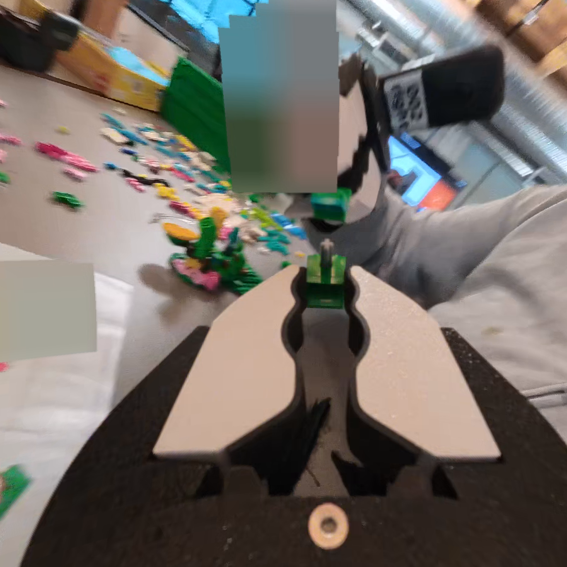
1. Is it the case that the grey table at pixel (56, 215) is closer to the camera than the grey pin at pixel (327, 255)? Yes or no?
no
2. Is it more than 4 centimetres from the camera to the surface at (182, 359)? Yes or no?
yes
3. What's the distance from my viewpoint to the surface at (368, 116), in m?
Looks like 0.22 metres.
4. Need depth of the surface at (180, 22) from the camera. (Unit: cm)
It's about 495 centimetres away.
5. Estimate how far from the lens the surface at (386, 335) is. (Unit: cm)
Its depth is about 9 centimetres.
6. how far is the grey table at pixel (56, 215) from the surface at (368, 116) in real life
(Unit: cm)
Close to 25 centimetres.
